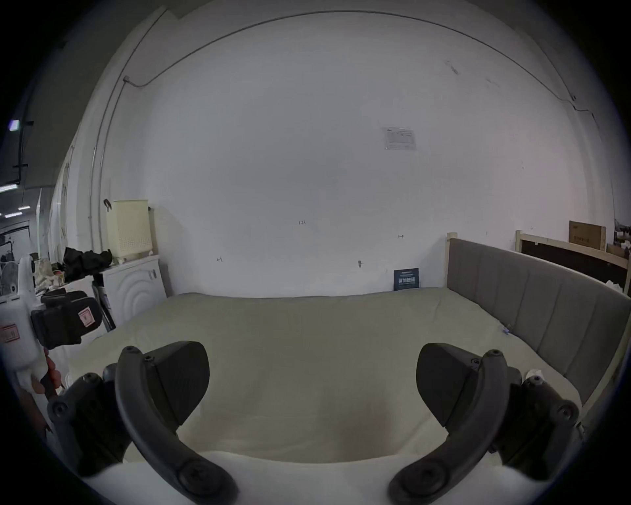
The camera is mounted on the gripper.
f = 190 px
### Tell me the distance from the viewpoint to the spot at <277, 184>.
1115 mm.

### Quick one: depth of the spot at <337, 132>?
1016 mm.

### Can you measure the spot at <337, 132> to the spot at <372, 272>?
918 mm.

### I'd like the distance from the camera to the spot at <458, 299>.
775 mm.

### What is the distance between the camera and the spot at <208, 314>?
925 mm.

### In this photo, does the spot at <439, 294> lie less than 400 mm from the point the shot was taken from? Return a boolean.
False

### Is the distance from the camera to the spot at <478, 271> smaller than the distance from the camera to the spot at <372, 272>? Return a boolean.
True

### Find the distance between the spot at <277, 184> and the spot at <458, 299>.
1242 mm.

